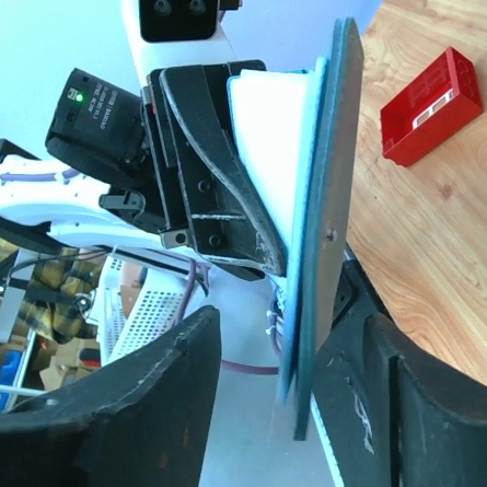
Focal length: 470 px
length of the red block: 11.0 cm
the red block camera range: 44.0 cm
